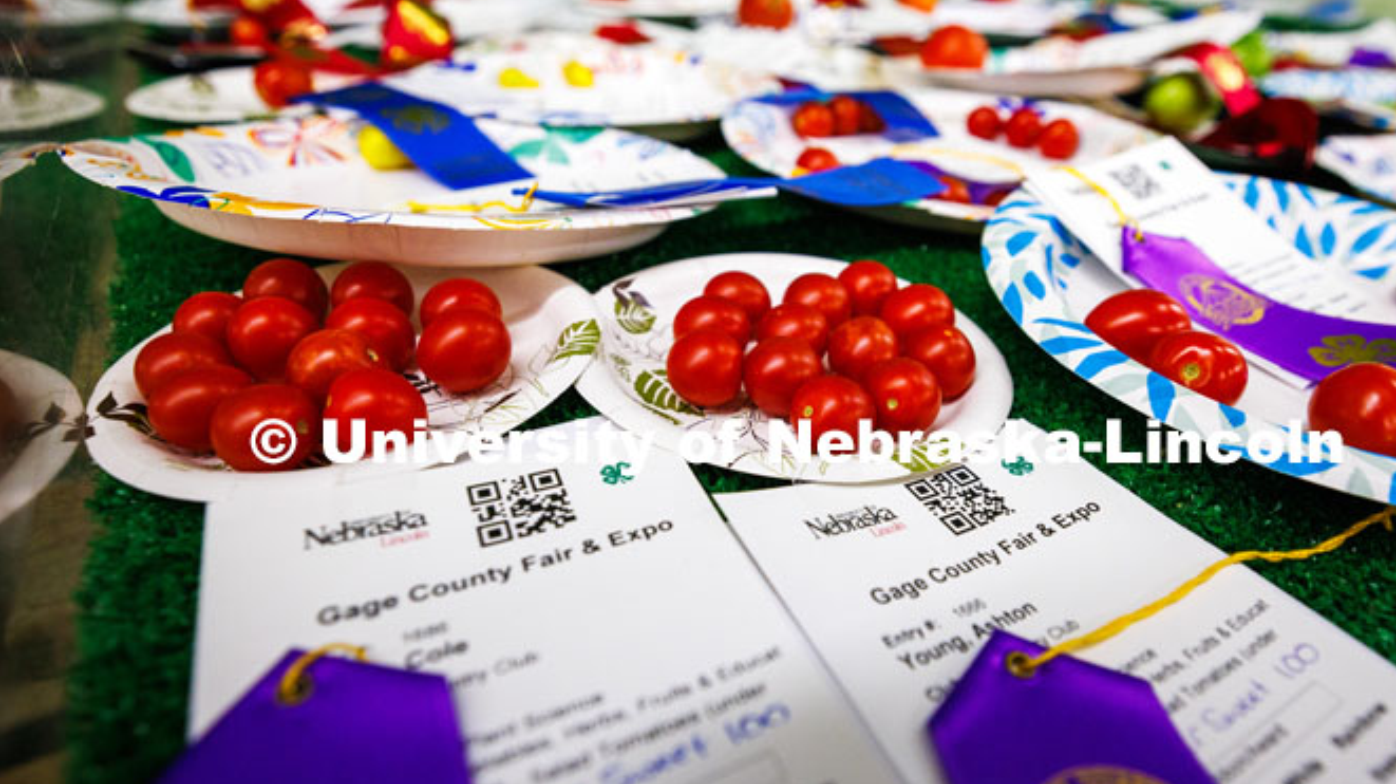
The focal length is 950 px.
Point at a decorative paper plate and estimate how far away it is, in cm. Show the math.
Pixel: (391, 210)
Endpoints: (68, 165), (702, 210)
Apparent size = sqrt((702 - 68)^2 + (210 - 165)^2) = 636 px
Real size: about 21.1 cm
Depth = focal length * real size / apparent size = 950 * 21.1 / 636 = 31.5 cm
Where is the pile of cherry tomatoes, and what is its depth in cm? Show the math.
Pixel: (313, 360)
Endpoints: (140, 389), (503, 322)
Apparent size = sqrt((503 - 140)^2 + (389 - 322)^2) = 369 px
Real size: about 10.5 cm
Depth = focal length * real size / apparent size = 950 * 10.5 / 369 = 27.0 cm
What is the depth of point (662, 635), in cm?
21.4
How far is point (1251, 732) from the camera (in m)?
0.20
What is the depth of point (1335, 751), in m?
0.20
